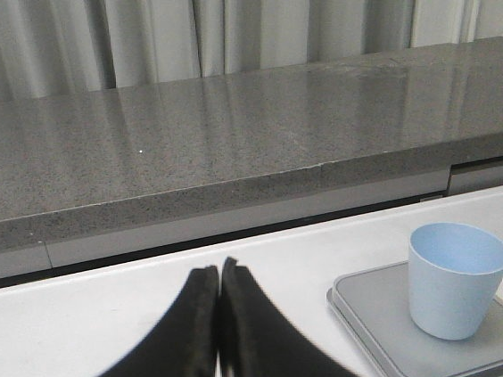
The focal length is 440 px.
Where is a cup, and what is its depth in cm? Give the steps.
Position in the image: (454, 281)
Edge pixels: (455, 223), (455, 340)
Apparent size = 340 − 223 = 117 px
True size ≈ 10.1 cm
Distance = focal length × true size / apparent size = 440 × 10.1 / 117 = 38.0 cm
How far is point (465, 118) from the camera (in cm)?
69.7
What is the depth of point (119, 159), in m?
0.664
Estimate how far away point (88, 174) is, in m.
0.625
